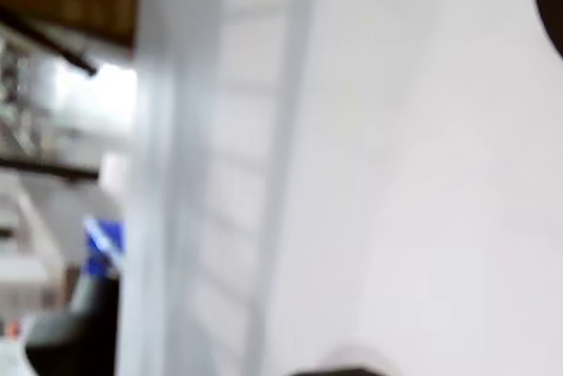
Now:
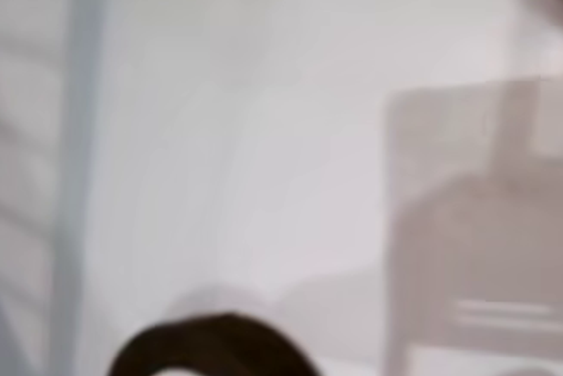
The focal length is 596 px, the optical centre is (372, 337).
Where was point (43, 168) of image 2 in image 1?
[249, 251]
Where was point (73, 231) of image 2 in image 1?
[263, 300]
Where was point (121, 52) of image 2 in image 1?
[302, 159]
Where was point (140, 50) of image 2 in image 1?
[314, 156]
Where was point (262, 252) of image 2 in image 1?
[387, 313]
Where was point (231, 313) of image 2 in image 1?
[362, 367]
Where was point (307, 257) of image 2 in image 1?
[419, 317]
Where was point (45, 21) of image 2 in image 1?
[258, 140]
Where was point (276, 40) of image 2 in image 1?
[404, 139]
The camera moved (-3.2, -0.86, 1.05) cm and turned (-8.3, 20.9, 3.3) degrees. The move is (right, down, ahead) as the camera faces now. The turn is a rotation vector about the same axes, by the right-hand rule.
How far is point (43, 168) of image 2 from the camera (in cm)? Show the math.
In image 1: (249, 251)
Lens distortion: small
Corrected for the turn = (249, 251) rotated by (8.3, -20.9, -3.3) degrees = (-28, 153)
Parallax in x = -28 - 43 = -71 px
Pixels from centre = -28 - 372 = -400 px
Depth = (focal length * move right - pixels from centre * move ahead) / parallax = (596 * (-3.2) - (-400) * 1.05) / (-71) = (-1907.2 - (-420)) / (-71) = -1487.2 / (-71) = 20.9 cm
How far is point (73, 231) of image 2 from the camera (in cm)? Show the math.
In image 1: (263, 300)
Lens distortion: small
Corrected for the turn = (263, 300) rotated by (8.3, -20.9, -3.3) degrees = (-1, 213)
Parallax in x = -1 - 73 = -74 px
Pixels from centre = -1 - 372 = -373 px
Depth = (focal length * move right - pixels from centre * move ahead) / parallax = (596 * (-3.2) - (-373) * 1.05) / (-74) = (-1907.2 - (-391.65)) / (-74) = -1515.55 / (-74) = 20.5 cm
